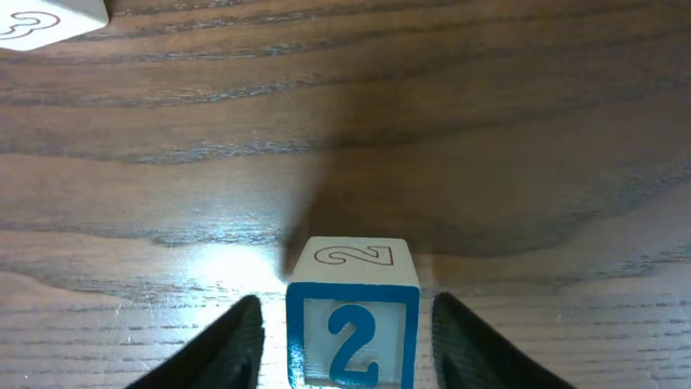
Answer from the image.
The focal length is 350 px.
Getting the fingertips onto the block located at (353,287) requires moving 3 millimetres right, 21 millimetres up and 12 millimetres back.
